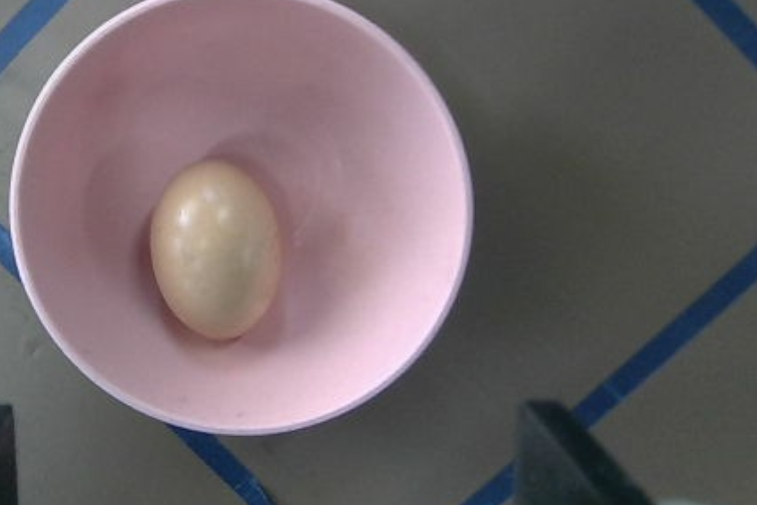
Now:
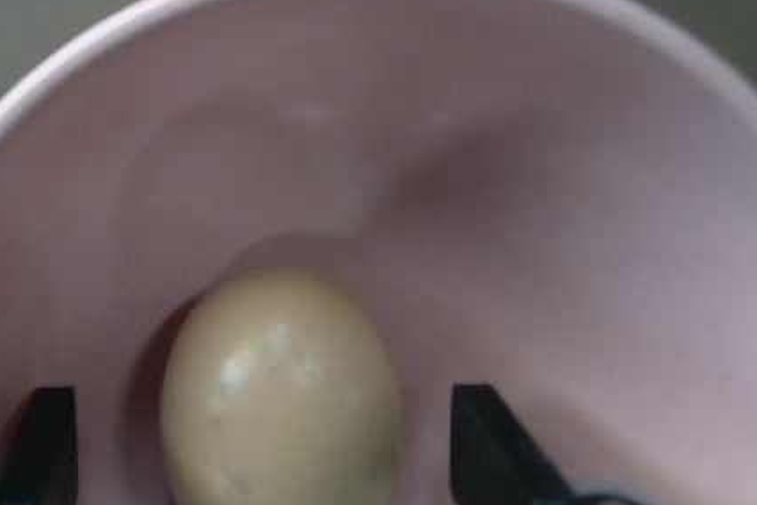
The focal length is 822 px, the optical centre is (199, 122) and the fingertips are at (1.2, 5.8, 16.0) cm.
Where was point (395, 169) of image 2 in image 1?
[270, 110]
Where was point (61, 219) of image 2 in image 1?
[91, 138]
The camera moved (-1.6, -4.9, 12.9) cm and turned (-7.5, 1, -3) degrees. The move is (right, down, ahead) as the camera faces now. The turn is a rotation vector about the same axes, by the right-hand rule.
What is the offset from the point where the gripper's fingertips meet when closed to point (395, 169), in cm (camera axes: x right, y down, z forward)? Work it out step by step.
Match in image 1: (270, 110)
Lens distortion: small
Corrected for the turn = (270, 110) rotated by (7.5, -1, 3) degrees = (260, 5)
Parallax in y = 5 − 169 = -164 px
Pixels from centre = 5 − 122 = -117 px
Depth = (focal length × move down − pixels from centre × move ahead) ÷ parallax = (822 × (-4.9) − (-117) × 12.9) ÷ (-164) = (-4027.8 − (-1509.3)) ÷ (-164) = -2518.5 ÷ (-164) = 15.4 cm
Right of the camera = (x − centre x) × depth ÷ focal length = (395 − 199) × 15.4 ÷ 822 = 3.7 cm
Down from the camera = (y − centre y) × depth ÷ focal length = (169 − 122) × 15.4 ÷ 822 = 0.9 cm
From the fingertips = (right, down, depth) − fingertips = (3.7, 0.9, 15.4) − (1.2, 5.8, 16.0) = (2.5, -4.9, -0.6) cm
Between the fingers? no
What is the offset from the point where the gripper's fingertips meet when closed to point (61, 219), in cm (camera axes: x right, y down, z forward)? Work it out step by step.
Match in image 1: (91, 138)
Lens distortion: small
Corrected for the turn = (91, 138) rotated by (7.5, -1, 3) degrees = (78, 24)
Parallax in y = 24 − 219 = -195 px
Pixels from centre = 24 − 122 = -98 px
Depth = (focal length × move down − pixels from centre × move ahead) ÷ parallax = (822 × (-4.9) − (-98) × 12.9) ÷ (-195) = (-4027.8 − (-1264.2)) ÷ (-195) = -2763.6 ÷ (-195) = 14.2 cm
Right of the camera = (x − centre x) × depth ÷ focal length = (61 − 199) × 14.2 ÷ 822 = -2.4 cm
Down from the camera = (y − centre y) × depth ÷ focal length = (219 − 122) × 14.2 ÷ 822 = 1.7 cm
From the fingertips = (right, down, depth) − fingertips = (-2.4, 1.7, 14.2) − (1.2, 5.8, 16.0) = (-3.6, -4.1, -1.8) cm
Between the fingers? no
